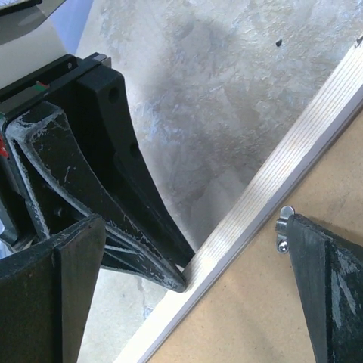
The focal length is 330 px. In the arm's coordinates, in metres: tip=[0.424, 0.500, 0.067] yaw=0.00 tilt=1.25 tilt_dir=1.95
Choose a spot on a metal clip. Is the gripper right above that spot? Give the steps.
Metal clip: pixel (283, 229)
Spot straight below the gripper: (239, 223)
Error right in the picture ≈ 0.022 m
Error up in the picture ≈ -0.004 m
Picture right, in the arm's axes = (cos(yaw), sin(yaw)) = (cos(0.00), sin(0.00)) = (1.000, 0.000)
Picture up, in the arm's axes = (-sin(yaw), cos(yaw)) = (0.000, 1.000)
Move = error right * picture right + error up * picture up = 0.022 * (1.000, 0.000) + (-0.004) * (0.000, 1.000) = (0.022, -0.004) m
Target = tip + move = (0.424, 0.500) + (0.022, -0.004) = (0.446, 0.496) m
Distance to move = sqrt(0.022^2 + (-0.004)^2) = 0.022 m
Lined up (within 0.02 m)? 0.022 >= 0.02, so no
